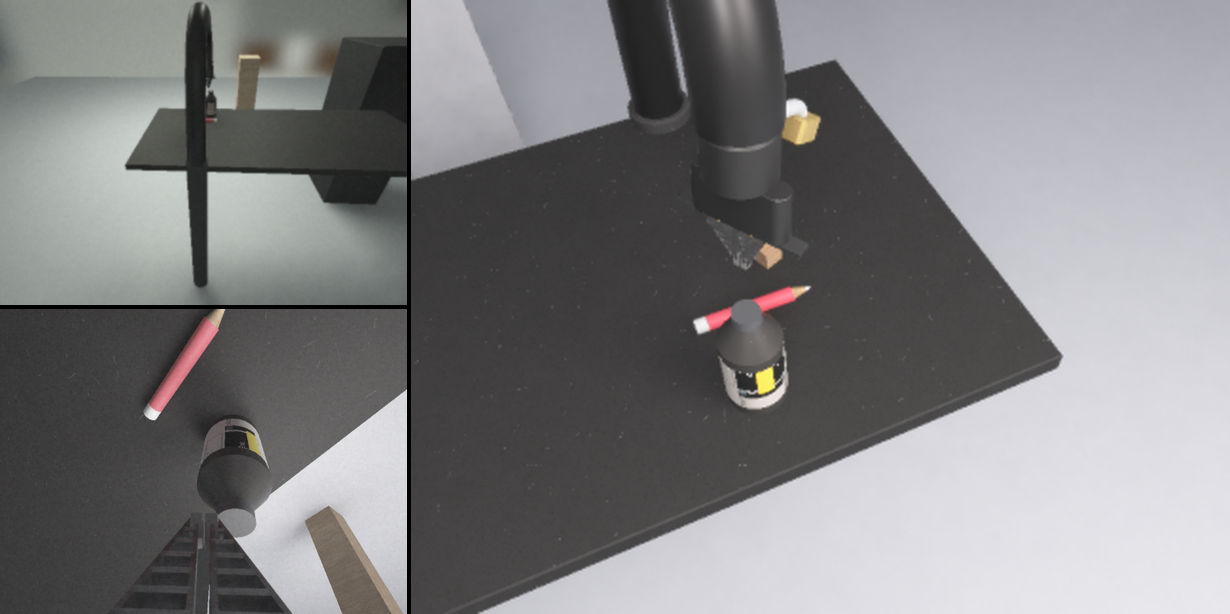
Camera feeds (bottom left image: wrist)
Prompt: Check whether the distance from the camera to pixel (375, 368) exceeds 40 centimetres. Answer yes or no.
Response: no

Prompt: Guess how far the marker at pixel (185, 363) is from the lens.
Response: 22.1 centimetres

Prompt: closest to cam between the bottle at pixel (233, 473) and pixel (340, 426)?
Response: the bottle at pixel (233, 473)

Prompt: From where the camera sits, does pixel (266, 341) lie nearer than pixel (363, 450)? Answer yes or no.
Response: yes

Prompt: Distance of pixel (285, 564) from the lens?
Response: 174.9 centimetres

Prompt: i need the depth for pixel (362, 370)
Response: 22.5 centimetres

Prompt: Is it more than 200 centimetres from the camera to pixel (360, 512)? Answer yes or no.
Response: no

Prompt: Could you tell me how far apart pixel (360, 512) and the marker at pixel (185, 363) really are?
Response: 163.4 centimetres

